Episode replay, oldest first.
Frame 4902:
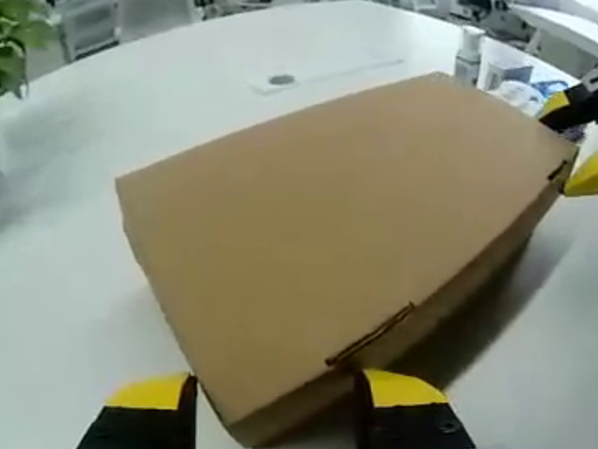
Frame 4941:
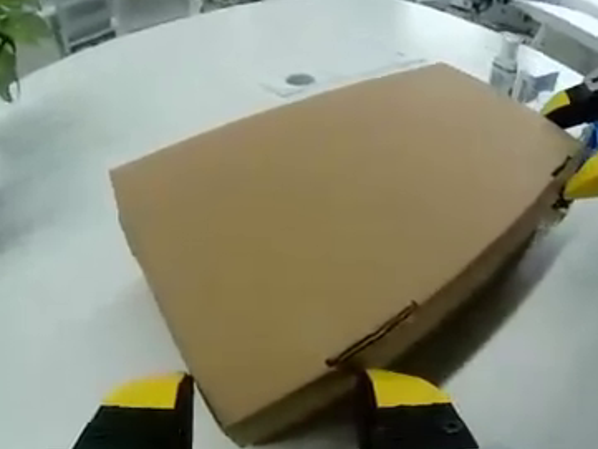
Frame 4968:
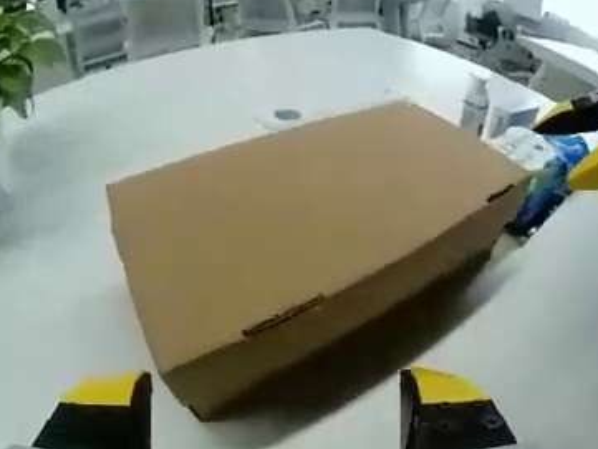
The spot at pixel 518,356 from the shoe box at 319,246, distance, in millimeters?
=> 192
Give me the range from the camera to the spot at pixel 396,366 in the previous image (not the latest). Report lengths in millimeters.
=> 194
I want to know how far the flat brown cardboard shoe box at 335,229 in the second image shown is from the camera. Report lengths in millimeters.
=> 145
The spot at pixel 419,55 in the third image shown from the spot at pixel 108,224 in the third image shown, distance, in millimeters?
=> 878
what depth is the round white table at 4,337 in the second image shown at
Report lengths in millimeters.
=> 192
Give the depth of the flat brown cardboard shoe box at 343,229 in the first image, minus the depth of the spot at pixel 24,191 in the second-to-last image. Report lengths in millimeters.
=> -163
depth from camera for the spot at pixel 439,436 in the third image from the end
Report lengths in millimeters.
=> 69
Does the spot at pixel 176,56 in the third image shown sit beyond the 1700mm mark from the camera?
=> No.
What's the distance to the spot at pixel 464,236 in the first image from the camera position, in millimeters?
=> 146
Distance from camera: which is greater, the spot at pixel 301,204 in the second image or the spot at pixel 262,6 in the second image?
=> spot at pixel 262,6 in the second image
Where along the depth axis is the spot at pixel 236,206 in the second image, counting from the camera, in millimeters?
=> 154
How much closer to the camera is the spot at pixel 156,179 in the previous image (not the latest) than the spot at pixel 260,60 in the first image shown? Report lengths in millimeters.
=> 401
